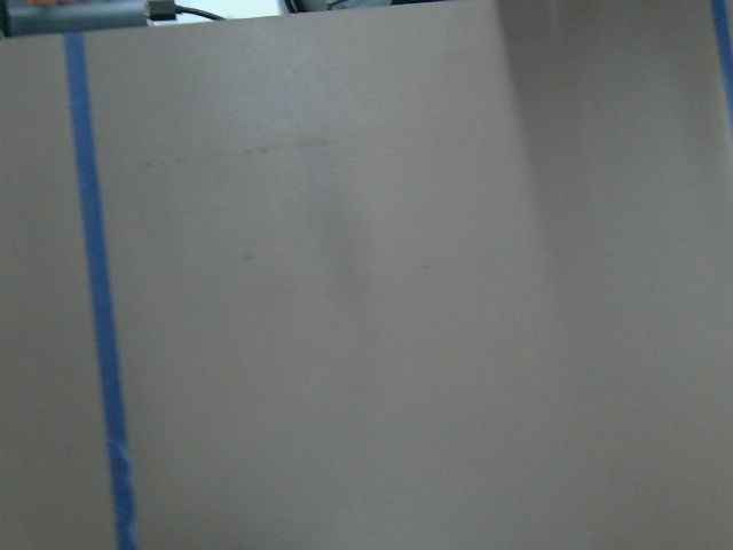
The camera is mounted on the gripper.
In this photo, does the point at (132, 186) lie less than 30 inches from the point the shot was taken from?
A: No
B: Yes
B
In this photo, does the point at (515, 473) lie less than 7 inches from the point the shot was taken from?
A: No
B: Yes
A
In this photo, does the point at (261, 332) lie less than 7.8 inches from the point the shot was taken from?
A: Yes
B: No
B
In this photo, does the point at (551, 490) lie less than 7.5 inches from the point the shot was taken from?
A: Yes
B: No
B
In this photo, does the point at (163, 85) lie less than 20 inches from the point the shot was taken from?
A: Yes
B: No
A
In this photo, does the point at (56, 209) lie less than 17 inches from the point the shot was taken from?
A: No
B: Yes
B
